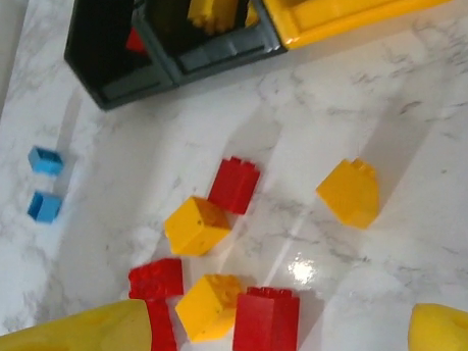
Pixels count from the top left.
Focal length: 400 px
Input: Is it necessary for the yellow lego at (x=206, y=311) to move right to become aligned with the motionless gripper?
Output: Yes
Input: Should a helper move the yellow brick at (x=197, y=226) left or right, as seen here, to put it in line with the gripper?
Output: Right
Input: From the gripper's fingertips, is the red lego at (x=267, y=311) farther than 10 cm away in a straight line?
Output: Yes
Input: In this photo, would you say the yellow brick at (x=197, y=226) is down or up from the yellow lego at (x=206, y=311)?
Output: Up
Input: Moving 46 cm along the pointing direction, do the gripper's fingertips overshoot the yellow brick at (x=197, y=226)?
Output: Yes
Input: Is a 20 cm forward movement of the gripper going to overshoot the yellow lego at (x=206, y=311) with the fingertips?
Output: Yes
